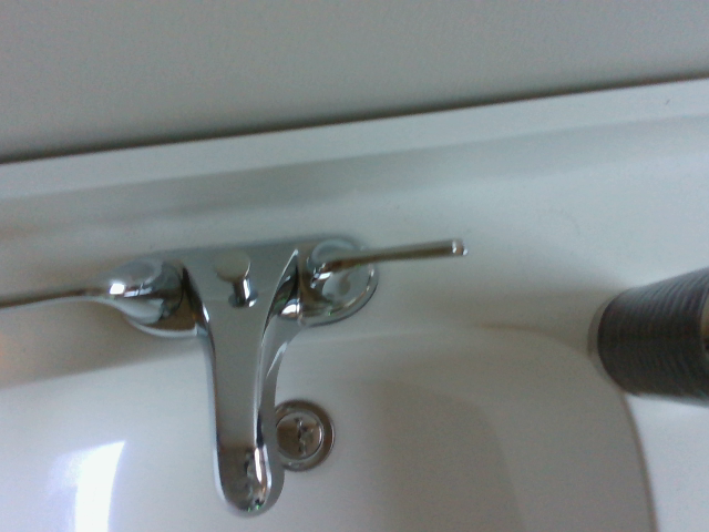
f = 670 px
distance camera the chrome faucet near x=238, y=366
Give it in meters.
0.315 m
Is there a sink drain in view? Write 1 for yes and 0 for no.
1
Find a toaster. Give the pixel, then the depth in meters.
I'd need a view that shows the toaster, and this one doesn't.
